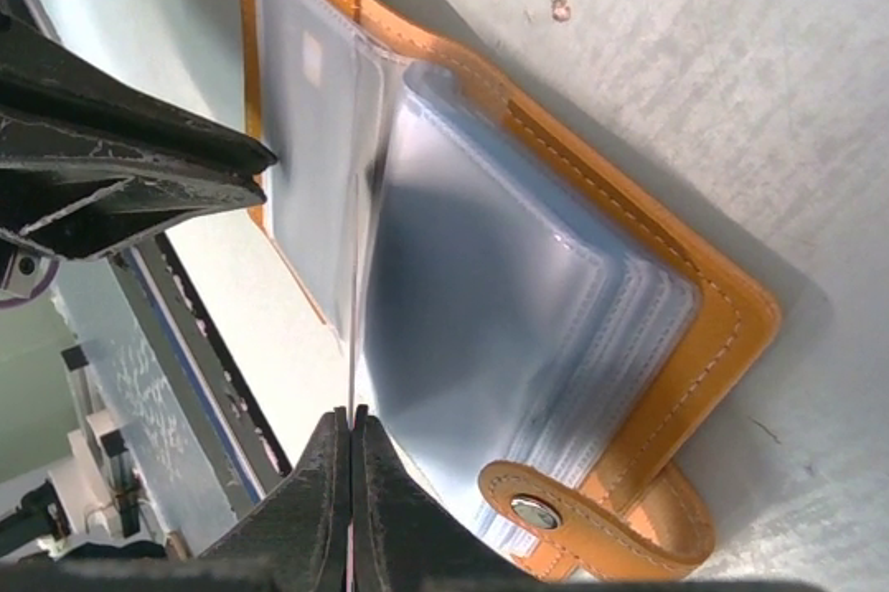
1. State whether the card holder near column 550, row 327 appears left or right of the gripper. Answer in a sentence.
To line up with the card holder near column 550, row 327, the gripper must shift right.
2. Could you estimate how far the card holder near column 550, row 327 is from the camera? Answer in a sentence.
The camera is separated from the card holder near column 550, row 327 by 123 millimeters.
